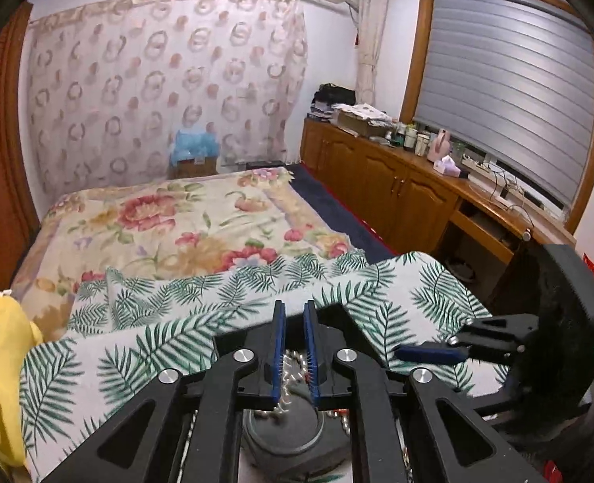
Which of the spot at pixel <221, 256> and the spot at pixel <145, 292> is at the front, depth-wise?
spot at pixel <145, 292>

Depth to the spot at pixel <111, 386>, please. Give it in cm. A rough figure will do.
16

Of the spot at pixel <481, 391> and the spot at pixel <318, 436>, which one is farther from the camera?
spot at pixel <481, 391>

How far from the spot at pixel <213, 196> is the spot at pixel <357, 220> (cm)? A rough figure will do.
66

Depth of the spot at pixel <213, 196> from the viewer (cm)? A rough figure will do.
106

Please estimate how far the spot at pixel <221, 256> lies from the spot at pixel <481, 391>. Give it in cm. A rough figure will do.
74

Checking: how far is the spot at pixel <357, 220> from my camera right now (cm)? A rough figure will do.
105

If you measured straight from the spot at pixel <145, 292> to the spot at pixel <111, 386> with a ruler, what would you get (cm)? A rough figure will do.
45

